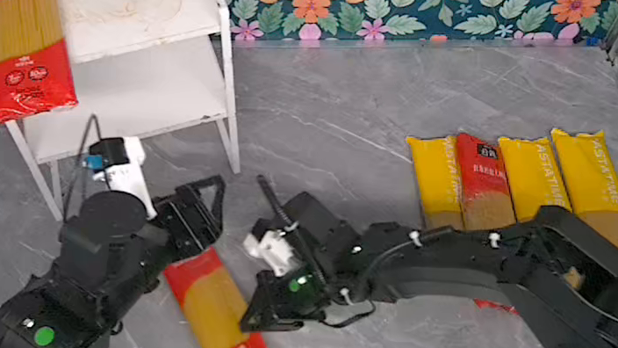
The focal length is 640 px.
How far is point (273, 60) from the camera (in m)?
1.216
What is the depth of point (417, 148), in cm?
106.2
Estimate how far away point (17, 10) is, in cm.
76.9
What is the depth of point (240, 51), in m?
1.233
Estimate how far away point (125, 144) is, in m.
0.665
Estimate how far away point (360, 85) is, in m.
1.179
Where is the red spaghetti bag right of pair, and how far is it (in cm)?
(30, 61), 72.1 cm
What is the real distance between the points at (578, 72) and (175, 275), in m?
0.815
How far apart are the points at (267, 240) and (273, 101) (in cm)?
33.9
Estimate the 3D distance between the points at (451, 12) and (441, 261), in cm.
71.2
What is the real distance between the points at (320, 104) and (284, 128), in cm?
8.4
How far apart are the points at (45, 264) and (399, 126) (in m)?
0.613
